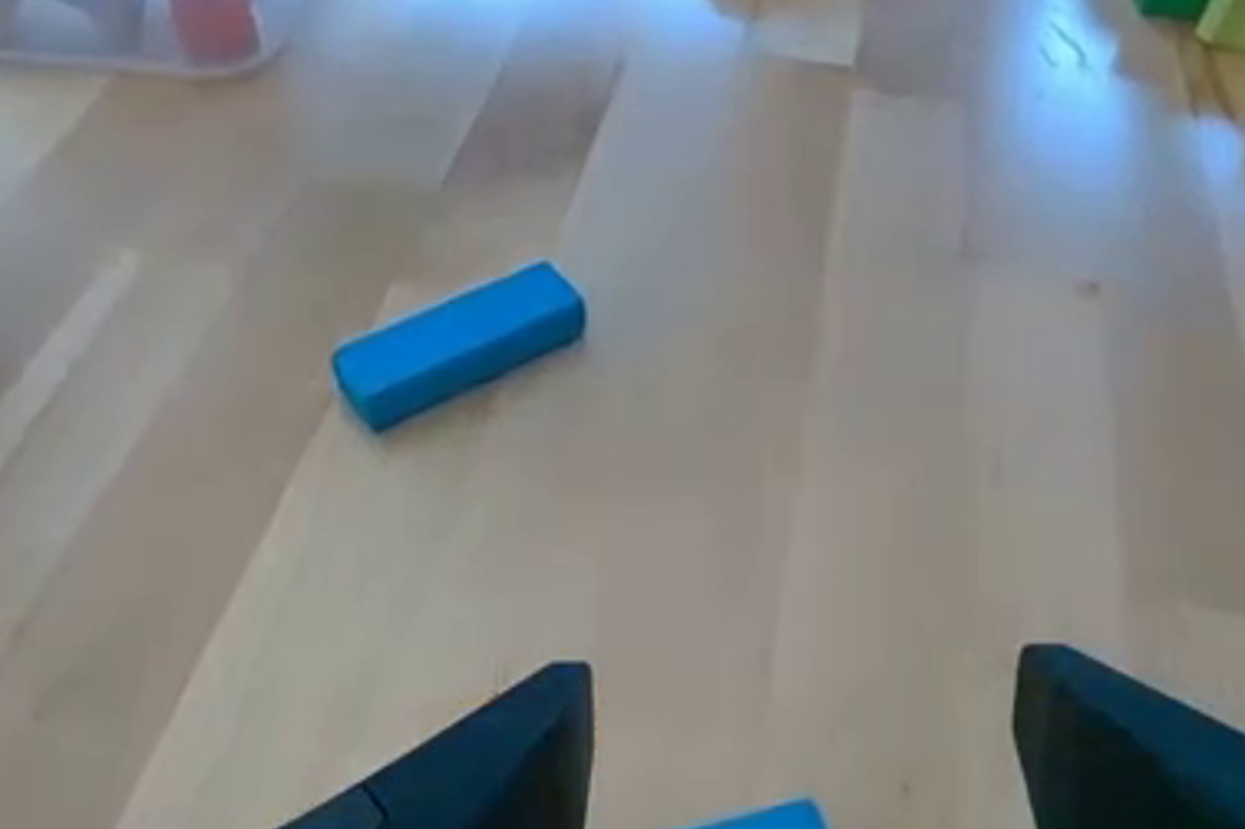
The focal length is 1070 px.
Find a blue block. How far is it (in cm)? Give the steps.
Location: (470, 338)
Edge pixels: (343, 396), (574, 289)
Apparent size = sqrt((574 - 343)^2 + (396 - 289)^2) = 255 px
Physical size: about 7.7 cm
Distance = focal length * physical size / apparent size = 1070 * 7.7 / 255 = 32.3 cm
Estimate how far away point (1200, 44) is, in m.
0.47
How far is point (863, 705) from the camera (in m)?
0.27
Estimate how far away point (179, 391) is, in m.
0.32
